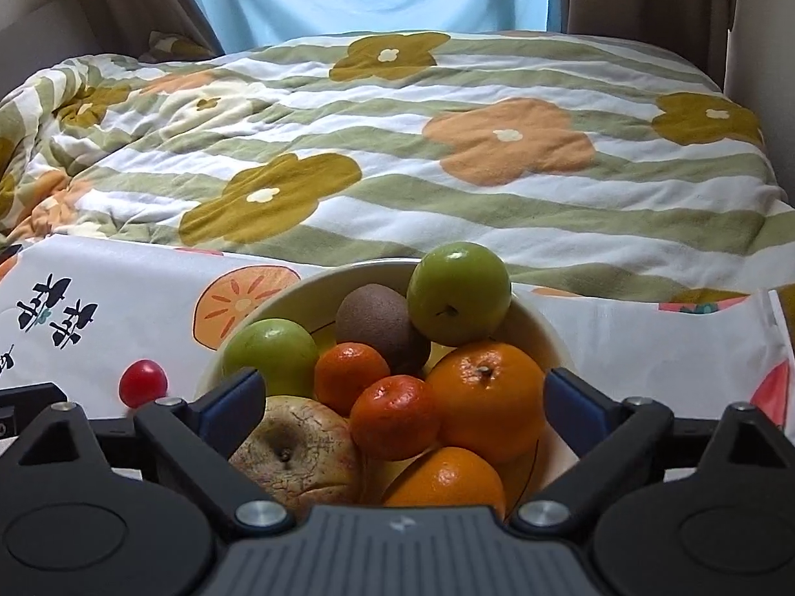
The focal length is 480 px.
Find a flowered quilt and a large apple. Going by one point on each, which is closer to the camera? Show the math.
Flowered quilt: at (607, 170), depth ≈ 68.5 cm
Large apple: at (460, 290), depth ≈ 23.0 cm
Compare the depths: 23.0 < 68.5
Closer to the camera: large apple
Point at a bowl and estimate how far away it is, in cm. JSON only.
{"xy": [309, 301], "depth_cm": 29.2}
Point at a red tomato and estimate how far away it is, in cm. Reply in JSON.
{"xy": [144, 383], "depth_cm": 26.7}
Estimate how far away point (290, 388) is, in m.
0.23
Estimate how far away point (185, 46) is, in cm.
151.0
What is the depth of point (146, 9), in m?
1.46
